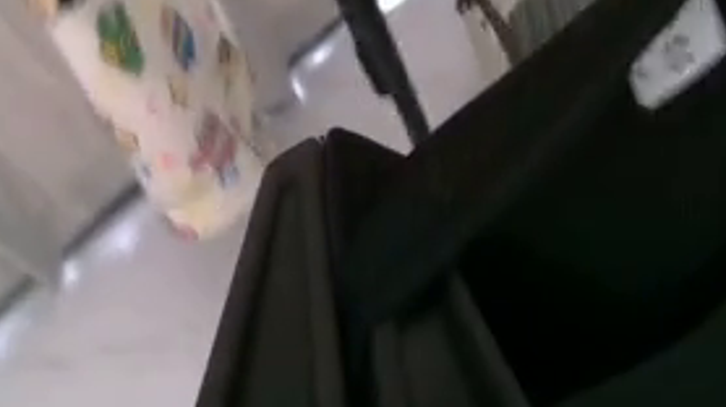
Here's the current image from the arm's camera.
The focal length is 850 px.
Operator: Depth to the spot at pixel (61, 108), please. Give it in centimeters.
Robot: 145.8 cm
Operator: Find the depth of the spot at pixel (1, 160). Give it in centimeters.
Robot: 142.5 cm
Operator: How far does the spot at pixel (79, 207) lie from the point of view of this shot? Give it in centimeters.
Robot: 155.2 cm
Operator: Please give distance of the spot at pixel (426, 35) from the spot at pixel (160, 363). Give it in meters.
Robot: 0.784 m
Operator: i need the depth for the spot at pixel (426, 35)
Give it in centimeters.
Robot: 162.7 cm
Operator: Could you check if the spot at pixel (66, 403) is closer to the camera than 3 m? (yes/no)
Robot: Yes
